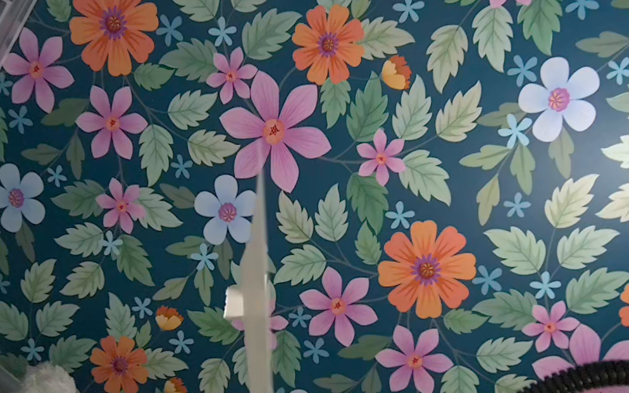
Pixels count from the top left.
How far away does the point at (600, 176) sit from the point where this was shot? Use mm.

Around 564 mm.

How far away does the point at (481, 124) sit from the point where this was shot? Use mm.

Around 562 mm.

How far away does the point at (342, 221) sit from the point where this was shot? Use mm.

Around 570 mm.

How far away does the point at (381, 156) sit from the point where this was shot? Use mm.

Around 565 mm.

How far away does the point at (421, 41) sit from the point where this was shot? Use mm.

Around 556 mm.

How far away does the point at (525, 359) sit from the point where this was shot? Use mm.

Around 579 mm.

